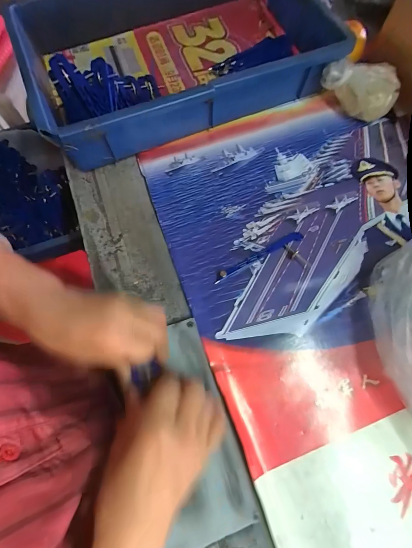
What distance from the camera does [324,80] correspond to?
1.242 feet

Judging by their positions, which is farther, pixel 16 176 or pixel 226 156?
pixel 16 176

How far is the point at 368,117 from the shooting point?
387mm

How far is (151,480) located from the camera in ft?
0.63

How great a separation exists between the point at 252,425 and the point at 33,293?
0.25 metres

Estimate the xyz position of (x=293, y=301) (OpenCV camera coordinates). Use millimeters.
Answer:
(103, 33, 319)

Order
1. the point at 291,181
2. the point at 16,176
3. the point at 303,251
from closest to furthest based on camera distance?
the point at 303,251
the point at 291,181
the point at 16,176

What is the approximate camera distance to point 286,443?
27.0 cm

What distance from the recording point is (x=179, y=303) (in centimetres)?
32.1

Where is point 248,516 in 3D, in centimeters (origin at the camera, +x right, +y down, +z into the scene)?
(3.9, 22.1, 24.7)

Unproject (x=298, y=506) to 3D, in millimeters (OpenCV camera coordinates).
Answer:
(87, 220, 256)

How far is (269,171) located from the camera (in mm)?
382

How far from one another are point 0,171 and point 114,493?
587mm

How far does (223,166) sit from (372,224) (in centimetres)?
21.6

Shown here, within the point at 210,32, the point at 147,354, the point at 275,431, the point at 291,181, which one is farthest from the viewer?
the point at 210,32

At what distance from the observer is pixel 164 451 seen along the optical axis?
0.659 ft

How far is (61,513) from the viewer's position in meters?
0.18

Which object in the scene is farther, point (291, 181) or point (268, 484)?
point (291, 181)

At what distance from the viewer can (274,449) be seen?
0.27 metres

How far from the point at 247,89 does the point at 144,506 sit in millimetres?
452

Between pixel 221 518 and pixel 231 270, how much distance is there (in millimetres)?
244

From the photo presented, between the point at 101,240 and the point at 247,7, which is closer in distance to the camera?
the point at 101,240

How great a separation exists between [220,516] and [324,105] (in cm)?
54.7
